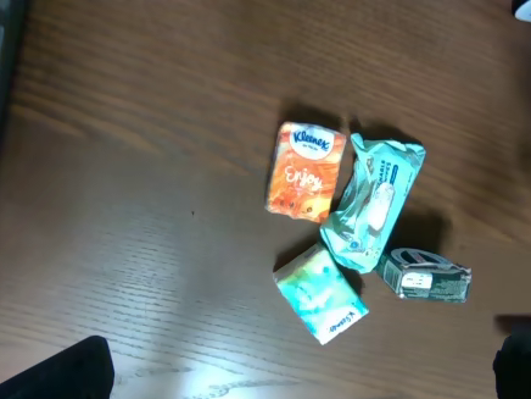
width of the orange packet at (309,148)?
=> 52 mm
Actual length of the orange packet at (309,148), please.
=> 75 mm
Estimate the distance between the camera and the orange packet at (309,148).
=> 313 mm
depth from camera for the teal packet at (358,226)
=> 329 mm
